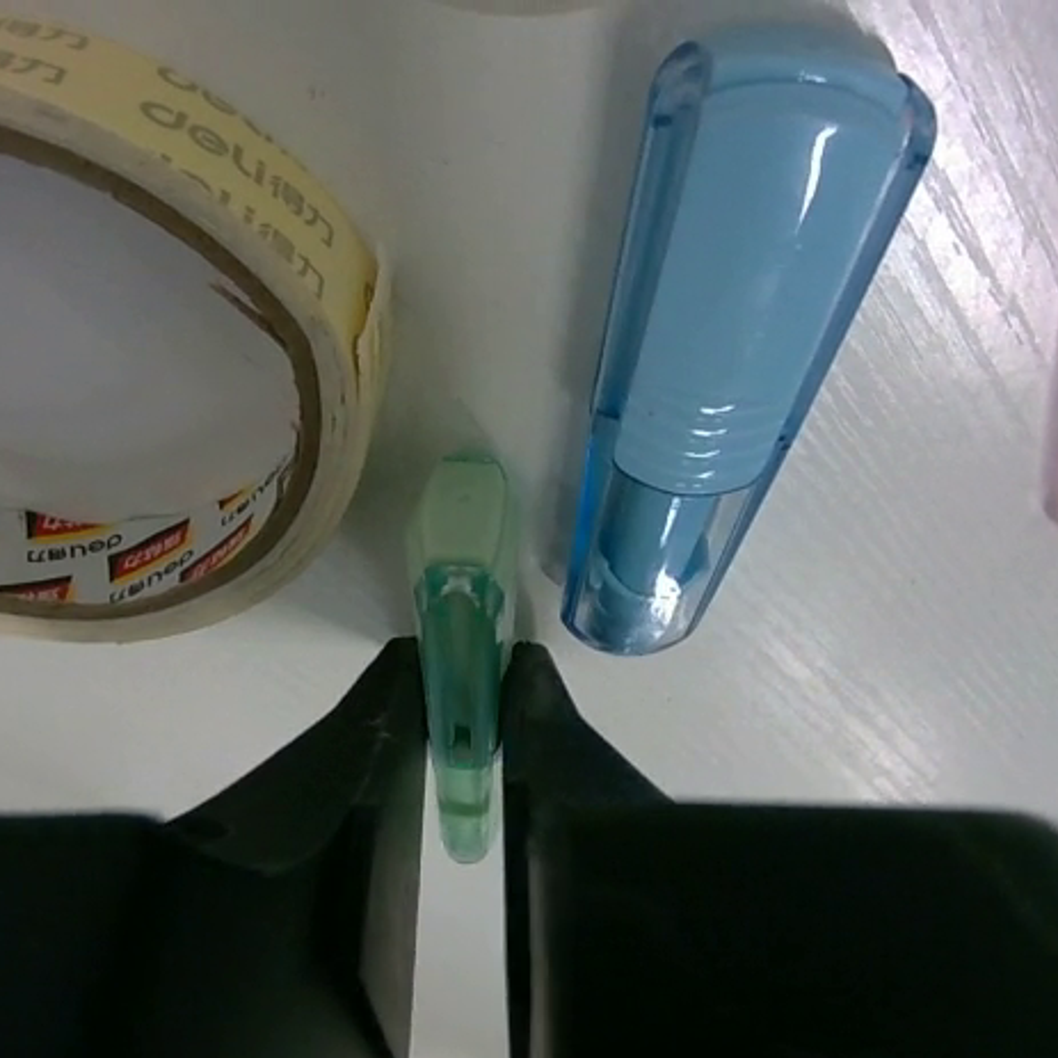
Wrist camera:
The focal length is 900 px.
will need to grip the translucent teal stubby stick, how wide is it 11 mm
What's the z-distance of the translucent teal stubby stick from the camera? 115 mm
